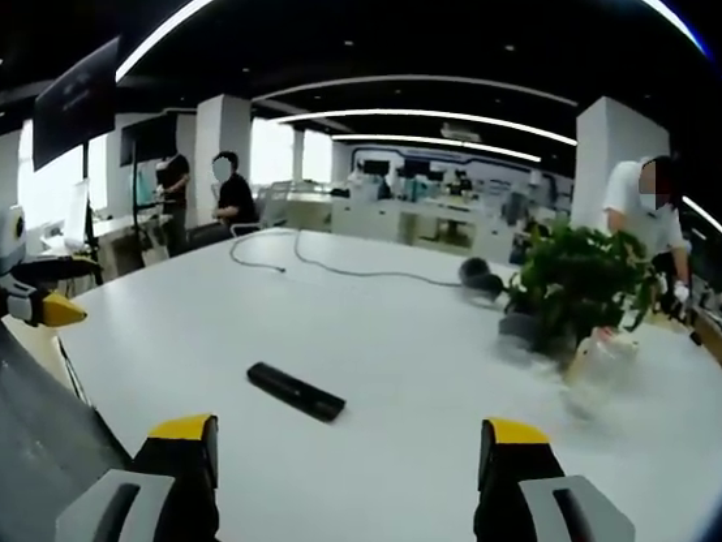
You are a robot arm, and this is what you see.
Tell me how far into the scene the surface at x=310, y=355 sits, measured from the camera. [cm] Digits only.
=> 43
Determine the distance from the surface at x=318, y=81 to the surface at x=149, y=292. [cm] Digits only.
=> 386
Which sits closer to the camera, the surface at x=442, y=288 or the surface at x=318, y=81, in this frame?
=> surface at x=442, y=288
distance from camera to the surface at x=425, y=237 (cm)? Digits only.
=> 449
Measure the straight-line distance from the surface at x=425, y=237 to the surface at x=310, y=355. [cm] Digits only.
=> 428
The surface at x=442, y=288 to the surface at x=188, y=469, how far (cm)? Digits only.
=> 76
